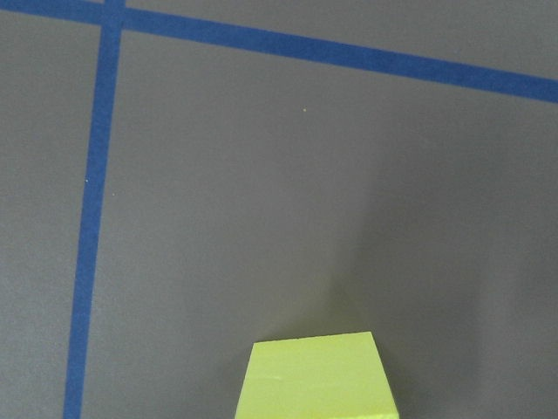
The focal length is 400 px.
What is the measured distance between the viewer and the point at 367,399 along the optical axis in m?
0.15

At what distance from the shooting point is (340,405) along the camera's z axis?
5.96 inches

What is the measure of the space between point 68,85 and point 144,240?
83 millimetres

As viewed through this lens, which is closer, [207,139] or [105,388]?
[207,139]

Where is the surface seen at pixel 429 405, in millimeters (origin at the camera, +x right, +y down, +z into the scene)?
(78, 101, 210)

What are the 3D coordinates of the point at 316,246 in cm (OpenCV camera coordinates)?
(1.9, 1.7, 20.0)

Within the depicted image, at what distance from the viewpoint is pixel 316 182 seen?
19.5 centimetres

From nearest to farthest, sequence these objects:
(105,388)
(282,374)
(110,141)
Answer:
(282,374), (110,141), (105,388)

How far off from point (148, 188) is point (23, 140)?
6.7 centimetres

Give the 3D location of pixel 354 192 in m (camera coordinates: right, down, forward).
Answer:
(0.036, -0.009, 0.194)

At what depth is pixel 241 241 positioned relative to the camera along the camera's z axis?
0.662ft

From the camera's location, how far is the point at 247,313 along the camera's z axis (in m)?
0.21

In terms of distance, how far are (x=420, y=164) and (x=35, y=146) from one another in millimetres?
188

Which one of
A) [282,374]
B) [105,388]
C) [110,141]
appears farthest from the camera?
[105,388]

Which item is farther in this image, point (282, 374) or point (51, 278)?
point (51, 278)

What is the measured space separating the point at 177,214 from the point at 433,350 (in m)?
0.15

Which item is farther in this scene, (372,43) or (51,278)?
(51,278)

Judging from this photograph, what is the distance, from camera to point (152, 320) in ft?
0.69

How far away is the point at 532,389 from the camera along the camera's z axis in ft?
0.67

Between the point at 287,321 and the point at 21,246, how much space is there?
0.470ft

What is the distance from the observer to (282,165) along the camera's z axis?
7.66 inches

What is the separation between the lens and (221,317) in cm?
20.9

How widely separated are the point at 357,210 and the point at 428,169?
1.49 inches
